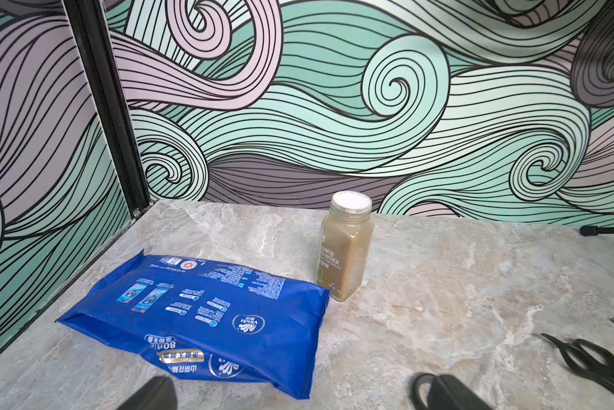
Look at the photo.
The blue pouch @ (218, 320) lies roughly 0.153 metres from the fingertips.
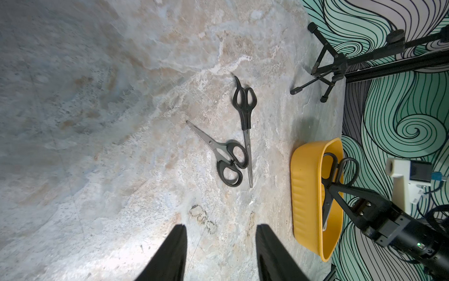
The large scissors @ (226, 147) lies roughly 0.136 metres from the fingertips.
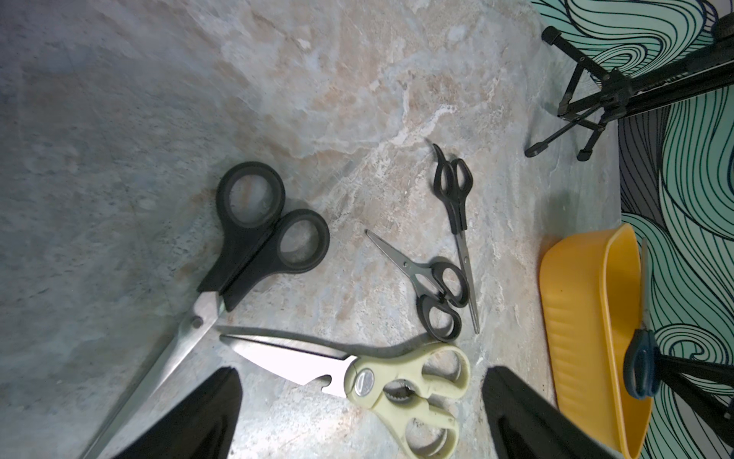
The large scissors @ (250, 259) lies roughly 0.077 metres from the fingertips.
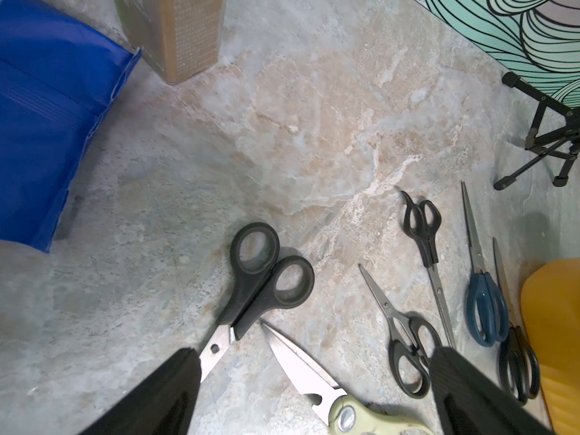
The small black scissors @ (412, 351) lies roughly 0.160 metres from the fingertips.
